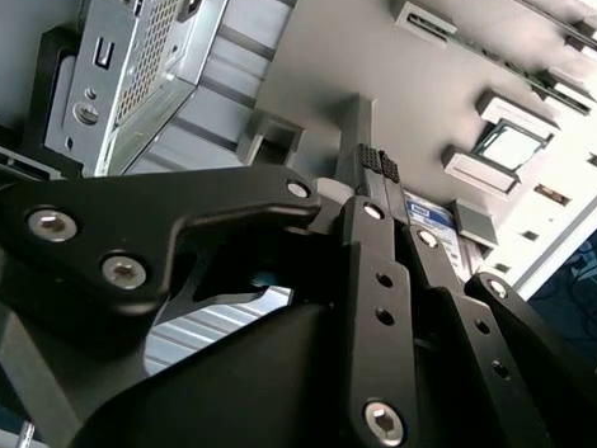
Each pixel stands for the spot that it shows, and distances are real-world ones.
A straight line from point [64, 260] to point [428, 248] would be 8.5 cm long.
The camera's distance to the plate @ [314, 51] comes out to 33.8 cm.
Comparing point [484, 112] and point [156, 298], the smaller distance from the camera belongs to point [156, 298].
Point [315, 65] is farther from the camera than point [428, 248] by 21.9 cm.
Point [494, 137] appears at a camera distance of 34.6 cm.
